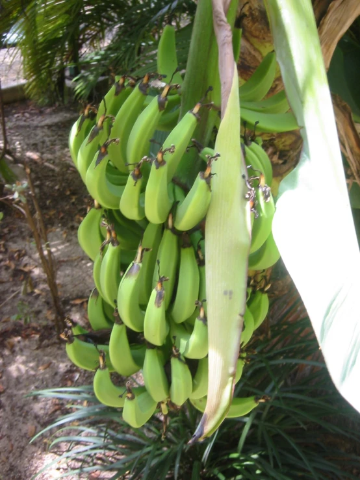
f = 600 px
[INFO] depth reading for the bunch of green bananas at <160, 240>: 96.2 centimeters
[INFO] the green banana at <127, 124> depth estimate: 94.4 centimeters
[INFO] direct distance the bunch of green bananas at <160, 240>–the green banana at <127, 124>: 19.0 centimeters
[INFO] pixel <321, 263> observed depth: 67.5 centimeters
[INFO] farther one between pixel <131, 303> and pixel <343, 366>: Pixel <131, 303>
[INFO] range to pixel <195, 291>: 91.7 centimeters
